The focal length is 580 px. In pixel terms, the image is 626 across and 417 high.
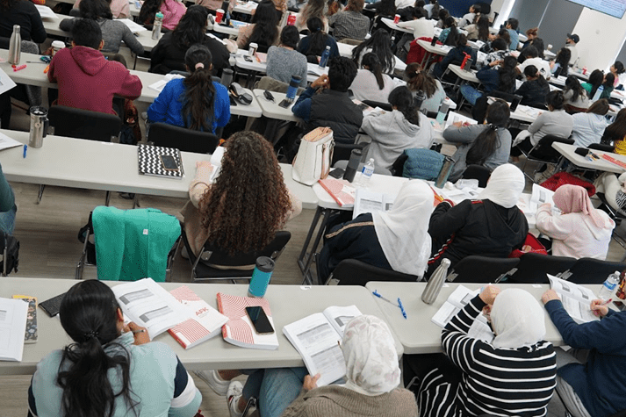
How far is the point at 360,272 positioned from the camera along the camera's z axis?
125 inches

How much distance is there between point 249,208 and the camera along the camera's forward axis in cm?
299

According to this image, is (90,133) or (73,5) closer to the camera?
(90,133)

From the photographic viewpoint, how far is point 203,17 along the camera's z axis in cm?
510

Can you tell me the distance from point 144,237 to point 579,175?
6.27 meters

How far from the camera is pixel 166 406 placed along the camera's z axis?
1853mm

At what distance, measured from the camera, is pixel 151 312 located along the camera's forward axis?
2.41 m

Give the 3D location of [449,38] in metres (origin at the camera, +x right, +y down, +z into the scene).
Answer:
(2.41, -3.00, 10.11)

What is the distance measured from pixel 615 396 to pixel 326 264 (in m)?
1.71

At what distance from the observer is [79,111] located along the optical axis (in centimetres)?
376

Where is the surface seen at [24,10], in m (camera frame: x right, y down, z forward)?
(-2.47, -1.69, 4.89)

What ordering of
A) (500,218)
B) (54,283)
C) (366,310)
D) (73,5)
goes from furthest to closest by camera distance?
(73,5) → (500,218) → (366,310) → (54,283)

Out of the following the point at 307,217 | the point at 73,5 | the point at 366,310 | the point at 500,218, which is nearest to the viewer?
the point at 366,310

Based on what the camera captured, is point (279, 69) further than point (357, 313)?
Yes

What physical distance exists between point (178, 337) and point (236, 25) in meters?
5.68

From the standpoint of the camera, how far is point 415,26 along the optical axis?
10.4m

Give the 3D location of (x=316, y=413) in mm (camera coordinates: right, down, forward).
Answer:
(12, 710, 2042)

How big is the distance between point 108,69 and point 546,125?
5110mm

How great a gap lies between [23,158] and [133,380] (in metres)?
2.04

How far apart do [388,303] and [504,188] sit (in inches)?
43.7

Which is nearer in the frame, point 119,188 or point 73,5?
point 119,188

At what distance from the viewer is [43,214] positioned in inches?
164

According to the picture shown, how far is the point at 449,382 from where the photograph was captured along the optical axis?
9.57 ft
